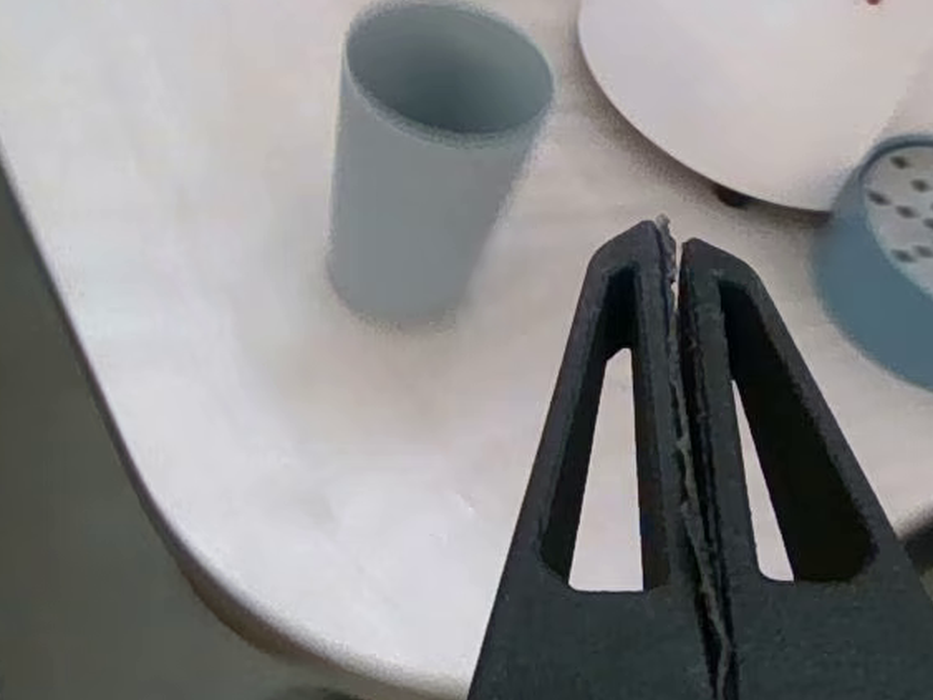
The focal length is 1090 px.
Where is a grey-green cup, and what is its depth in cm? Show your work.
Pixel: (448, 77)
Edges: (336, 152), (521, 169)
Span in the image = √((521 − 336)² + (169 − 152)²) = 186 px
Physical span ≈ 6.9 cm
Distance = focal length × physical span / span in the image = 1090 × 6.9 / 186 = 40.4 cm
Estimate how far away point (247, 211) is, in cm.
47.2
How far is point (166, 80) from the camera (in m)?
0.509
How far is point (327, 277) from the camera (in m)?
0.461
